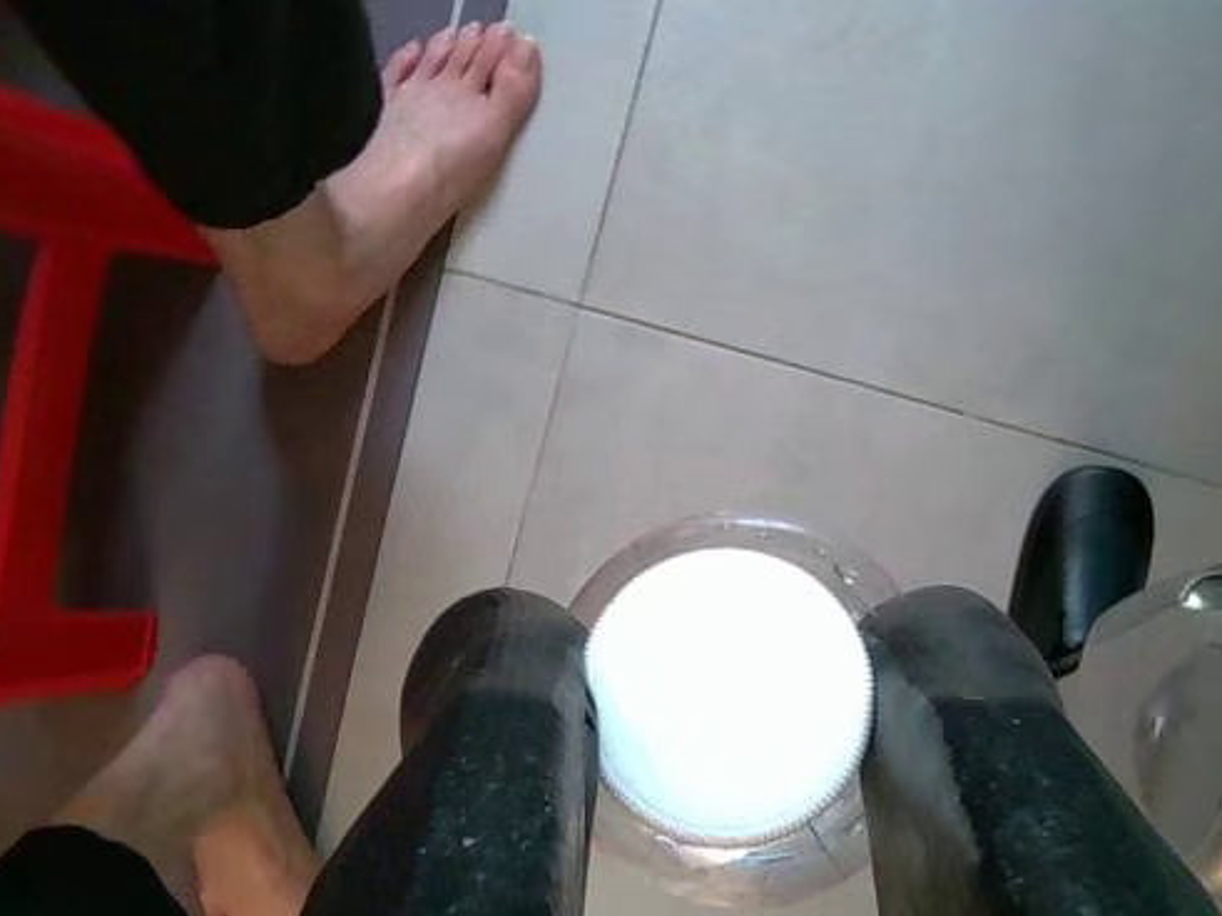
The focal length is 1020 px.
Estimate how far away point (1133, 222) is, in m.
0.587
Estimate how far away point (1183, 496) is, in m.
0.601
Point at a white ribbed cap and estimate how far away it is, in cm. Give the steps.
Location: (730, 670)
Opposite edges: (729, 551), (729, 842)
Apparent span = 842 - 551 = 291 px
Actual span: about 2.7 cm
Distance = focal length * actual span / apparent span = 1020 * 2.7 / 291 = 9.5 cm
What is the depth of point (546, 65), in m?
0.619
